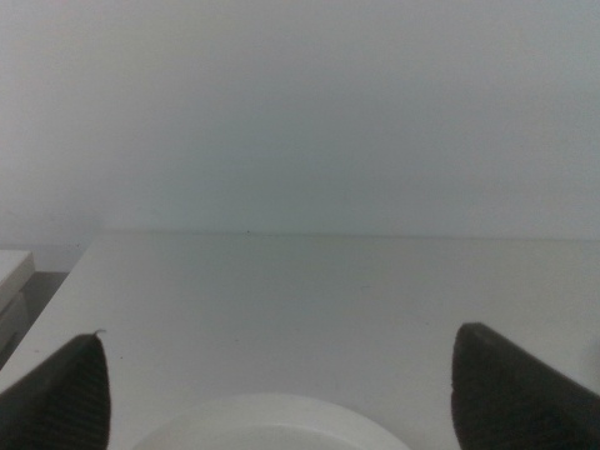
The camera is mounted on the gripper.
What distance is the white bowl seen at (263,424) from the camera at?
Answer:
about 0.371 m
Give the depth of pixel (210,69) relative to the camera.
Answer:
about 0.572 m
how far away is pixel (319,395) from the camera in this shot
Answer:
about 0.405 m
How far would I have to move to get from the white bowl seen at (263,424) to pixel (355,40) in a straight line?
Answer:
about 0.378 m
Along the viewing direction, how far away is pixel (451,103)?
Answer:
about 0.597 m
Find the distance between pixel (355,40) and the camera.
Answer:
about 0.567 m
